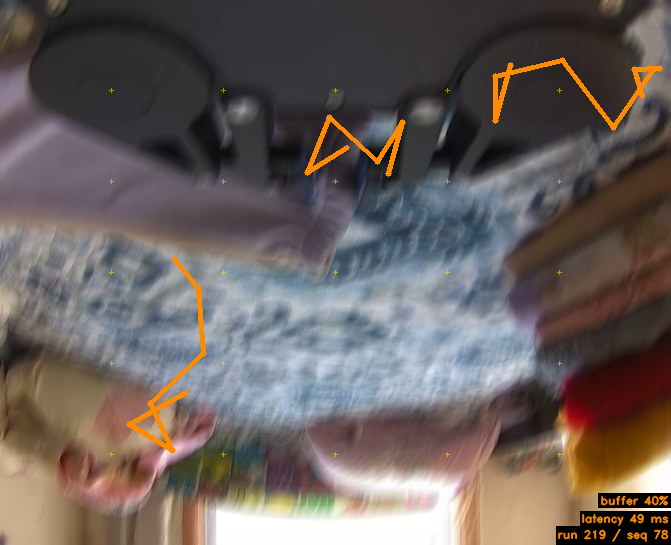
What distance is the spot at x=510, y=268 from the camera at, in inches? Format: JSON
{"result_in": 10.3}

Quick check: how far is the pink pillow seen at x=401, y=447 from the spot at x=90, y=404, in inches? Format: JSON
{"result_in": 36.6}

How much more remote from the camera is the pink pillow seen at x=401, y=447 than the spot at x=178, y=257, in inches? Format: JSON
{"result_in": 24.1}

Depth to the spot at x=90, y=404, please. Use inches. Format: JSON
{"result_in": 22.7}

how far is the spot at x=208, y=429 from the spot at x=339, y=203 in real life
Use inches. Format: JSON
{"result_in": 42.5}

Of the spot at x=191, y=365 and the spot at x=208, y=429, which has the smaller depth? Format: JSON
{"result": "spot at x=191, y=365"}

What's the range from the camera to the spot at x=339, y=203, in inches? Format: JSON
{"result_in": 5.9}

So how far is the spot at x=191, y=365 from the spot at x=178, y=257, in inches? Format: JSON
{"result_in": 13.8}

